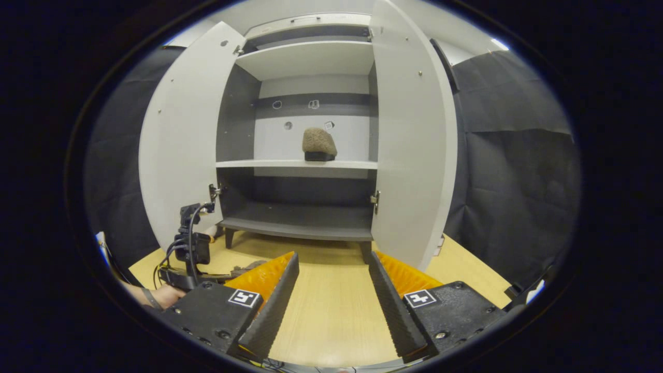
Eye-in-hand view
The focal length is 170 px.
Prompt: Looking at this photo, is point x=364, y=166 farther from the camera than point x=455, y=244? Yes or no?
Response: no

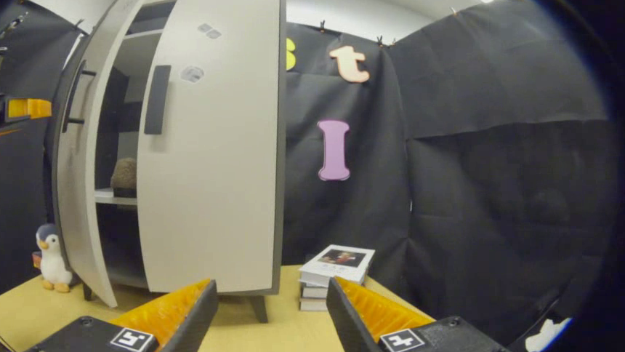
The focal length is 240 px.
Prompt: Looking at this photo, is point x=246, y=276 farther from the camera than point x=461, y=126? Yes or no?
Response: no

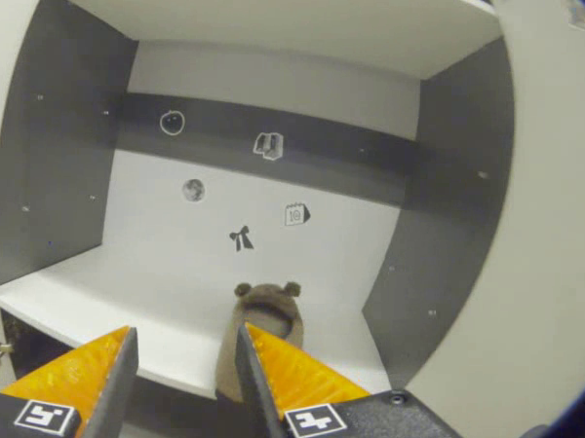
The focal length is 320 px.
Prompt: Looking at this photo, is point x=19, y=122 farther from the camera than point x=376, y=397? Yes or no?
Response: yes

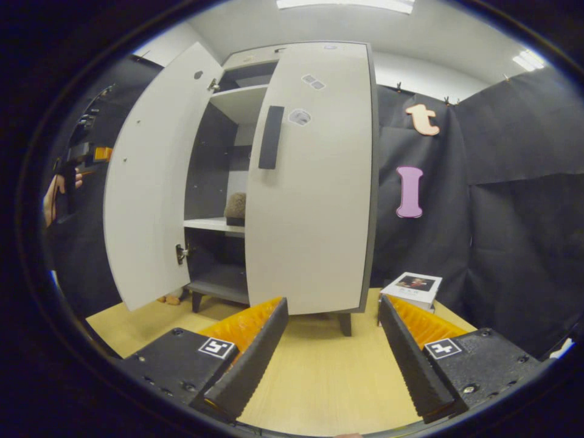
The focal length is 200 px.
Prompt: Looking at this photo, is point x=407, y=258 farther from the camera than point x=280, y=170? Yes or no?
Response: yes

